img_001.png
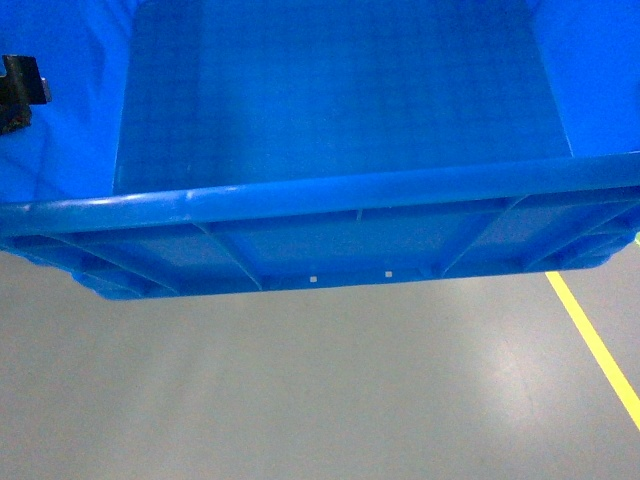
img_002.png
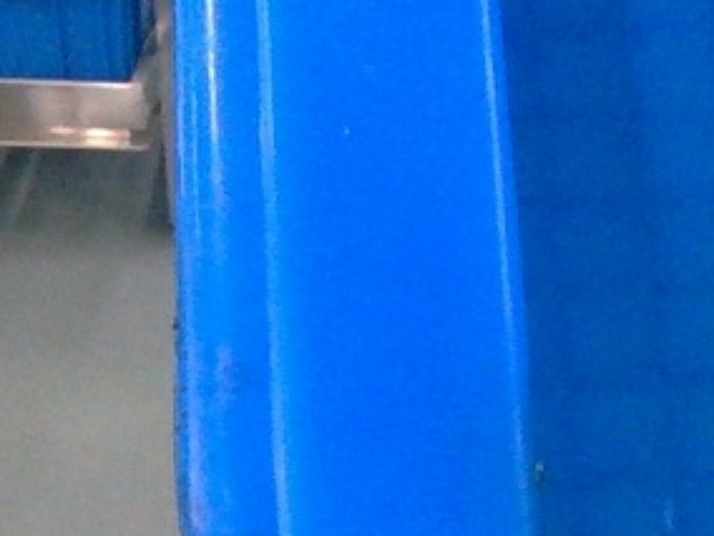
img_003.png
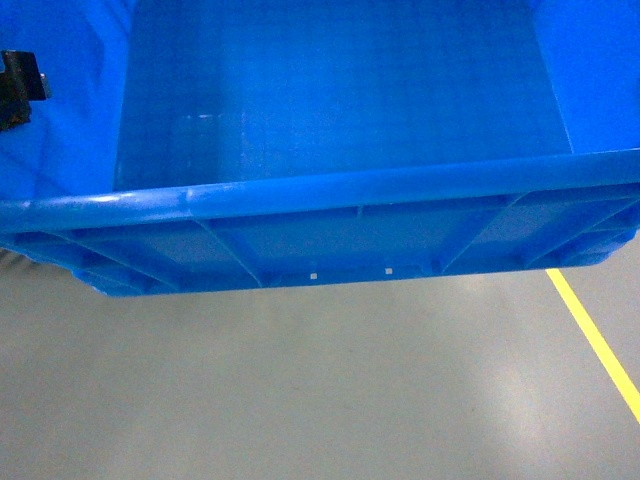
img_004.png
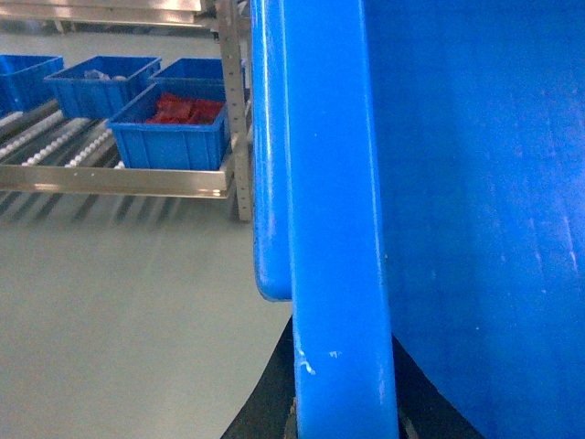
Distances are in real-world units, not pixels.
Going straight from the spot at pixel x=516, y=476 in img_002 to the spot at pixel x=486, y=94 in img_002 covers 2.5 centimeters.
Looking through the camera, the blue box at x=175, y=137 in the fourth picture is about 116.9 centimeters away.
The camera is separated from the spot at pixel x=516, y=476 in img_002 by 6.4 centimeters.
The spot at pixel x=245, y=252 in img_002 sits 7.3 centimeters from the camera.
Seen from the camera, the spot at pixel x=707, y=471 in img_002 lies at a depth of 21.9 centimeters.
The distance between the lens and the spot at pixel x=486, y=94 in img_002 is 6.9 centimeters.
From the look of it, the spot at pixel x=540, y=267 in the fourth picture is 21.9 centimeters from the camera.
